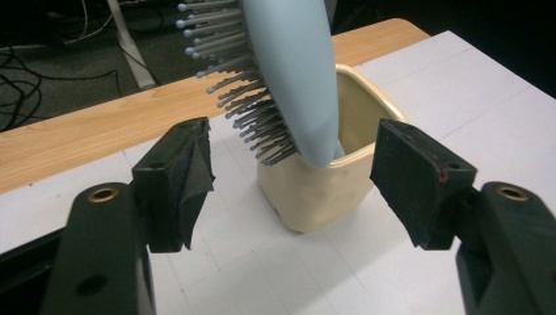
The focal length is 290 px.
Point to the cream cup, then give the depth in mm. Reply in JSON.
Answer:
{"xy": [328, 183], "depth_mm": 171}

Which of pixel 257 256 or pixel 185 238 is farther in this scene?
pixel 257 256

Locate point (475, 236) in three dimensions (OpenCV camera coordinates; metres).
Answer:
(0.051, 0.020, 0.073)

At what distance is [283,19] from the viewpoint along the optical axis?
3.60 inches

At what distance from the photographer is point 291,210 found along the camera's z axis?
21.5cm

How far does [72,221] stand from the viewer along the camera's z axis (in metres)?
0.063

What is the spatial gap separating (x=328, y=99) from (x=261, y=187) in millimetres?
151

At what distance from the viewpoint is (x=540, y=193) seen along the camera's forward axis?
11.73 inches

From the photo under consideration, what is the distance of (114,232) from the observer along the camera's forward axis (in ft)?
0.197

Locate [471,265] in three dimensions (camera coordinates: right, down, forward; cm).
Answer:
(4.9, 2.7, 7.2)

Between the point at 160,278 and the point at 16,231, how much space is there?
12.5 centimetres

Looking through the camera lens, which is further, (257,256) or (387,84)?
(387,84)

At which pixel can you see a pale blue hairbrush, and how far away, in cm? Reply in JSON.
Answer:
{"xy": [289, 72], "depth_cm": 9.6}

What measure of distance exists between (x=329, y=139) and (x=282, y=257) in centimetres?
13.6

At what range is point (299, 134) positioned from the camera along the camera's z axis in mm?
118

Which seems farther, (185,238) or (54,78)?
(54,78)

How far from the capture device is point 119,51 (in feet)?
4.680

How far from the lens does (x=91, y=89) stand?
49.17 inches

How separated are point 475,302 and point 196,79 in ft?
1.232
